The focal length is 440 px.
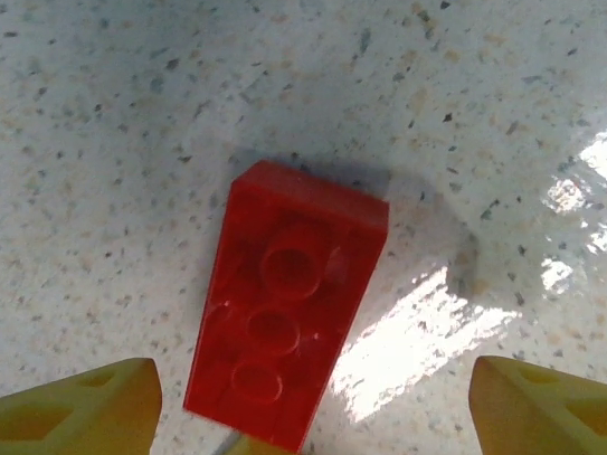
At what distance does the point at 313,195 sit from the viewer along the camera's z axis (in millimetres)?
90

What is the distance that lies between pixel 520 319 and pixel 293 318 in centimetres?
5.7

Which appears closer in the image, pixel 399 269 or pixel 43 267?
pixel 399 269

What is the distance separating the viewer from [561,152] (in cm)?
9.0

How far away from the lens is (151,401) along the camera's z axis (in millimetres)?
90

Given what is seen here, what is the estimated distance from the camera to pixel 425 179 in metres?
0.099

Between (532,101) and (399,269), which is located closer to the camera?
(532,101)

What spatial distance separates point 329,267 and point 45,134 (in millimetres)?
85

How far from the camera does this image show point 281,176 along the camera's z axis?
97mm

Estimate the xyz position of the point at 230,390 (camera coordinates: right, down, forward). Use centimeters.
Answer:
(-1.8, 4.0, 10.7)

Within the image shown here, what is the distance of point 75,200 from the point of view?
12.1 centimetres

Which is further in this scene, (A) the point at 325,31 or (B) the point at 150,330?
(B) the point at 150,330

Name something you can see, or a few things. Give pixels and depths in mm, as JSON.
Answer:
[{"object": "red brick", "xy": [283, 303], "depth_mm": 96}]

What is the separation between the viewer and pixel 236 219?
90 mm

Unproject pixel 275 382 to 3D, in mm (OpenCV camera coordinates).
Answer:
(-7, 37, 104)

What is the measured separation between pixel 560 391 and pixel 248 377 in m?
0.065

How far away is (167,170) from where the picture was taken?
112 mm
